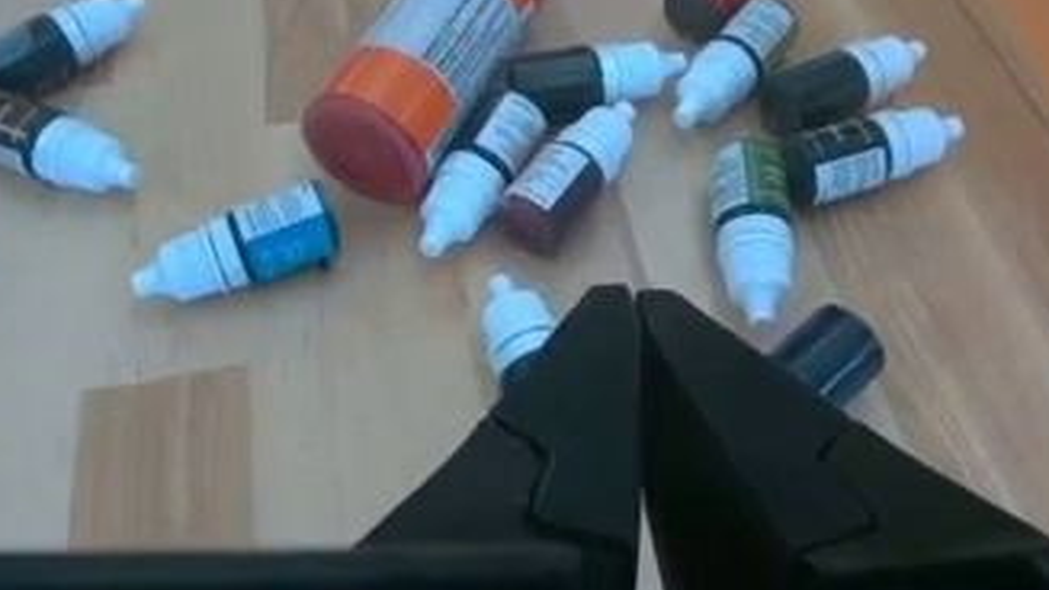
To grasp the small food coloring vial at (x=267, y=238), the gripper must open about 1.8 cm.
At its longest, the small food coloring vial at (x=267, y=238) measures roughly 4.8 cm.
